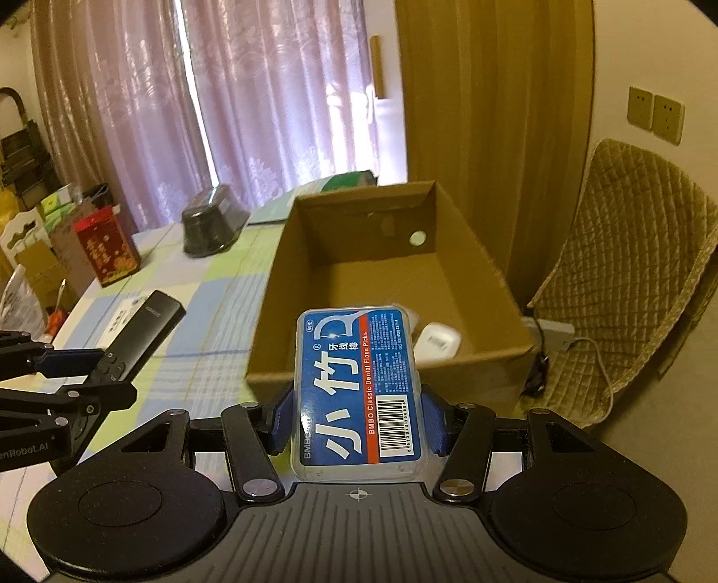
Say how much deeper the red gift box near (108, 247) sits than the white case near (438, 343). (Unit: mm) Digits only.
243
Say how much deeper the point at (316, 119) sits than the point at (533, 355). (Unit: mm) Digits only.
1119
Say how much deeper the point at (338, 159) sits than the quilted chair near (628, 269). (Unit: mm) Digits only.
949
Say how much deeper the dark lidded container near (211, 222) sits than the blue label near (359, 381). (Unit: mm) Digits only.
481
